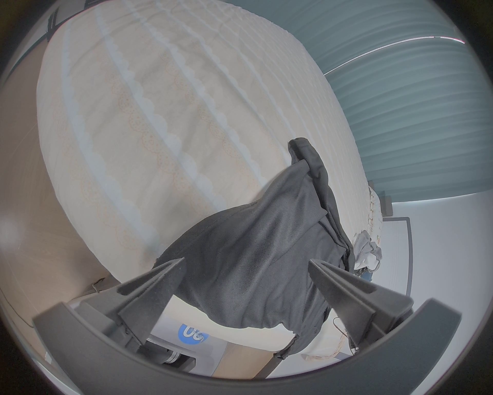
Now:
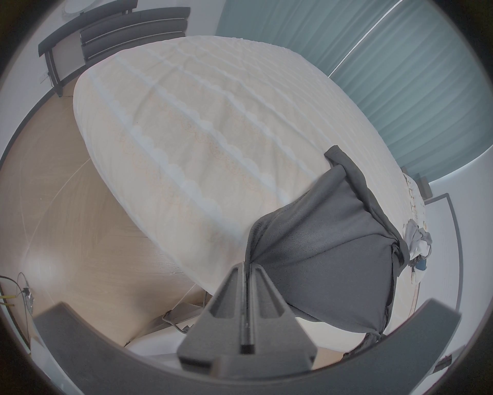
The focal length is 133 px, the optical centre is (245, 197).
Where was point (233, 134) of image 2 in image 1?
[153, 87]
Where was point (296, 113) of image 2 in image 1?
[255, 83]
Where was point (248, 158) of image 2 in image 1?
[159, 114]
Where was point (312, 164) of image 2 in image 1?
[248, 138]
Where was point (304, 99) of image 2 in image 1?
[275, 76]
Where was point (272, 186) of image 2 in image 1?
[176, 151]
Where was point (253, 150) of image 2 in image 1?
[170, 107]
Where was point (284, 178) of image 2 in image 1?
[197, 145]
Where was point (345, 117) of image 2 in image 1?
[322, 112]
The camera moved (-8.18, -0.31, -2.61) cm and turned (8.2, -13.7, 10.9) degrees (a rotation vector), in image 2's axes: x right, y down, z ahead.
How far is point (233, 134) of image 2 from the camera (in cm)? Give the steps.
Same point in image 1: (153, 87)
Lens distortion: too large to triangulate
Estimated depth: about 17.7 cm
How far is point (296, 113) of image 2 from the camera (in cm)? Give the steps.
Same point in image 1: (255, 83)
Lens distortion: too large to triangulate
Estimated depth: about 26.0 cm
